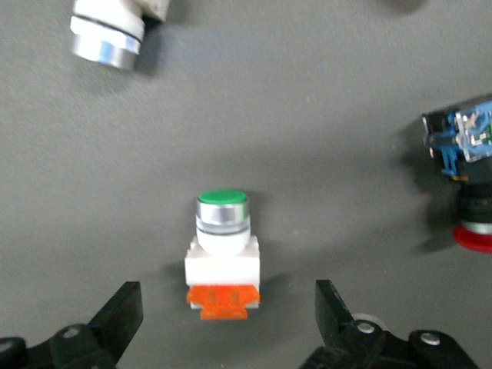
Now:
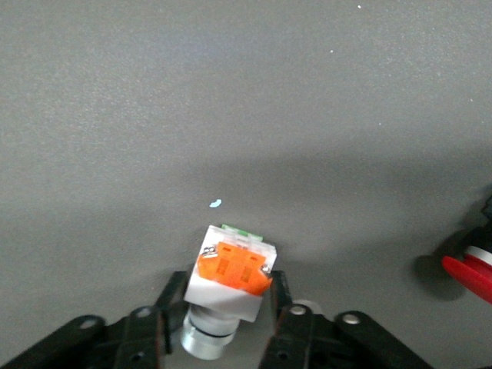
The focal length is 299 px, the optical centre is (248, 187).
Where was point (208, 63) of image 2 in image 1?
out of view
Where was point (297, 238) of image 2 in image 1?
out of view
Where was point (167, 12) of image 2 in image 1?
out of view
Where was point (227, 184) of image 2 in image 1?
out of view
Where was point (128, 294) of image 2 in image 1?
[30, 34]
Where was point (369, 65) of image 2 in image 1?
out of view
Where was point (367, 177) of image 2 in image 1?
out of view
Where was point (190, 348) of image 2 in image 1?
[95, 56]
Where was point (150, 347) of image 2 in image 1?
on the gripper
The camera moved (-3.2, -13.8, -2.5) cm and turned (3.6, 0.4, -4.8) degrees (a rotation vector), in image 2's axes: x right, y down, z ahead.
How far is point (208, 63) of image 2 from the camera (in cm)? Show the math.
In image 1: out of view, so can't triangulate
Depth ≈ 15.3 cm
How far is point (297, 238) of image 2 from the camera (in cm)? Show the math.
In image 1: out of view, so can't triangulate
Depth ≈ 17.0 cm
